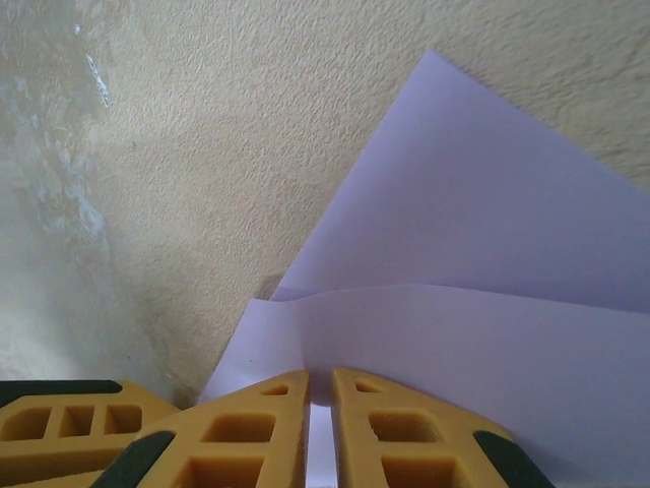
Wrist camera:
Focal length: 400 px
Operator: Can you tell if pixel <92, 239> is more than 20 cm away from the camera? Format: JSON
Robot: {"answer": false}
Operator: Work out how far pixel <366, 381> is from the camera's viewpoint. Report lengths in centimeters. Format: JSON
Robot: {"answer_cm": 8.2}
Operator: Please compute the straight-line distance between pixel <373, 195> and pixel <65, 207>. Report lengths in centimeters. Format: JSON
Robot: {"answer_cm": 10.9}
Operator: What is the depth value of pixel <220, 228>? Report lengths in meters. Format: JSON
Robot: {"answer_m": 0.094}
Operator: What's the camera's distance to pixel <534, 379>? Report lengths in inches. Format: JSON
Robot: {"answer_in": 2.5}
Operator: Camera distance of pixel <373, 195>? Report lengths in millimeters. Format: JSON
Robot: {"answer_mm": 71}
